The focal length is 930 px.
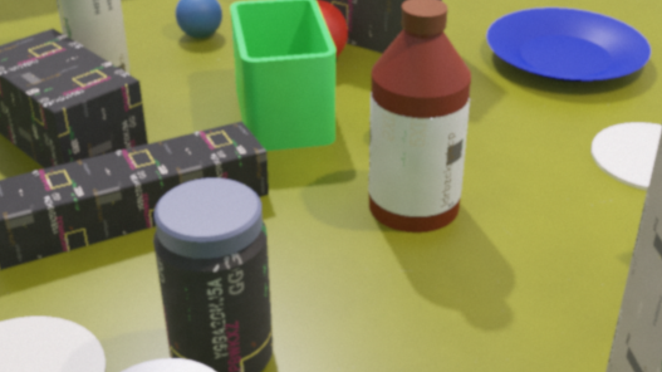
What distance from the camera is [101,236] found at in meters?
0.662

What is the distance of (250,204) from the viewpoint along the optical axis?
1.669 feet

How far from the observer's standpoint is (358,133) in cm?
78.4

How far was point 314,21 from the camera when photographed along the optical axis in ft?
2.609

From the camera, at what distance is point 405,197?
2.150 feet

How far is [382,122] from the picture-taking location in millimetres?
634

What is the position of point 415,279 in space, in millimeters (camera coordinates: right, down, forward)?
(57, 63, 629)

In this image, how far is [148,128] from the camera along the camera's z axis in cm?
79.1

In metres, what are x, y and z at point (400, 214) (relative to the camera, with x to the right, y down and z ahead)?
(0.049, 0.020, 0.665)

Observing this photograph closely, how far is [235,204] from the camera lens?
0.509 metres

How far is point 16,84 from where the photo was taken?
71.6cm
